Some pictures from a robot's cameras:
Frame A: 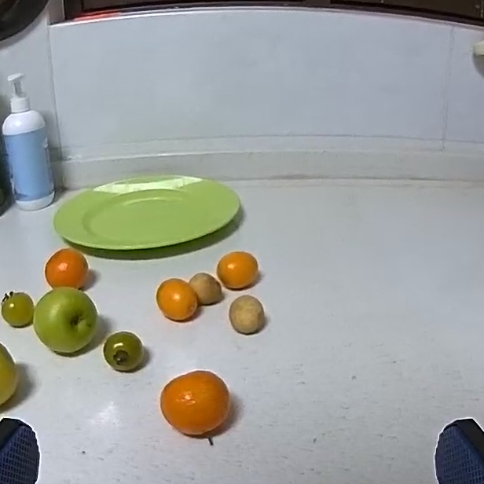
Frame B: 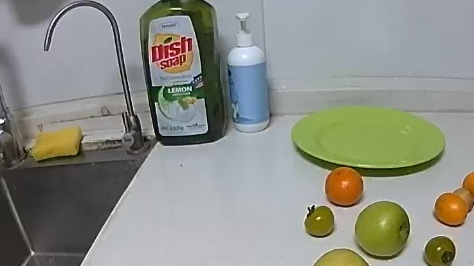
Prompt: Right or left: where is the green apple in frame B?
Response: Right.

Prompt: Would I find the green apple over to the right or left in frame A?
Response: Left.

